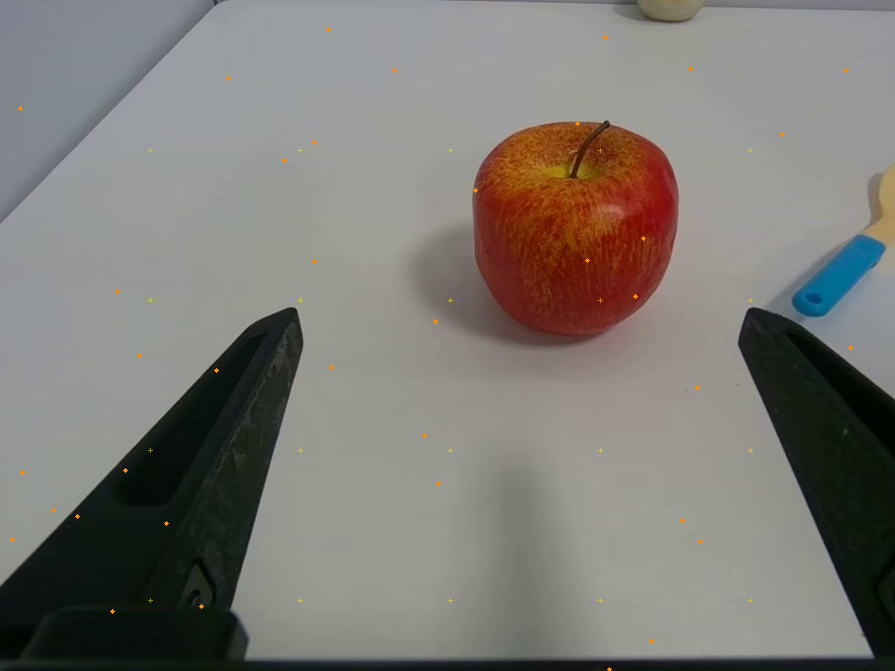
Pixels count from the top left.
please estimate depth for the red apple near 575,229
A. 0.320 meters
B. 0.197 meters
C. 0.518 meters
B
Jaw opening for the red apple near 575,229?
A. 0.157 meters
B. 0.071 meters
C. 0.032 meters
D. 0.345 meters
B
